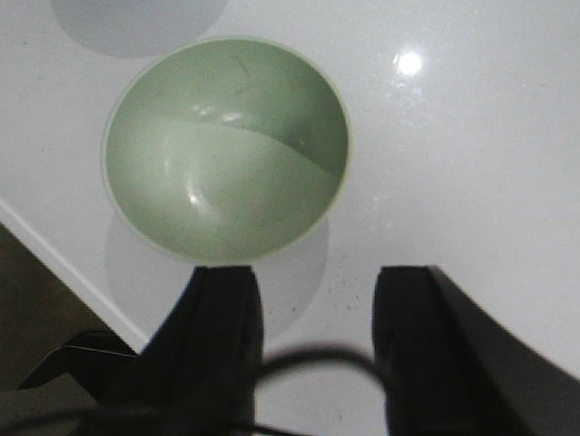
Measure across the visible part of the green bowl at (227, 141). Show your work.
Physical span ≈ 12.8 cm
Edge pixels: (104, 150), (348, 150)
Span in pixels = 348 - 104 = 244 px
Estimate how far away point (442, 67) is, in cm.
36.5
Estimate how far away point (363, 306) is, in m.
0.311
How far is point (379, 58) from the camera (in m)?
0.368
